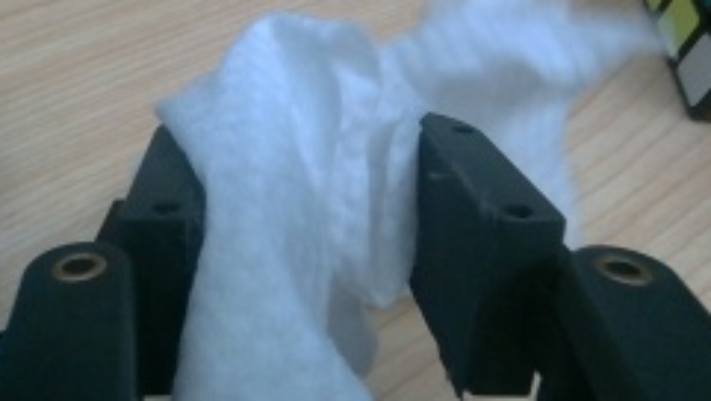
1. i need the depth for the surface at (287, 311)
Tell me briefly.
The estimated depth of the surface at (287, 311) from the camera is 77 millimeters.
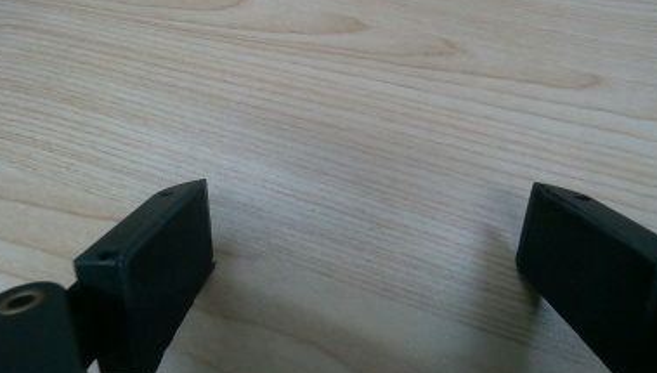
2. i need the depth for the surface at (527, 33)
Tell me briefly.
The estimated depth of the surface at (527, 33) from the camera is 139 millimeters.
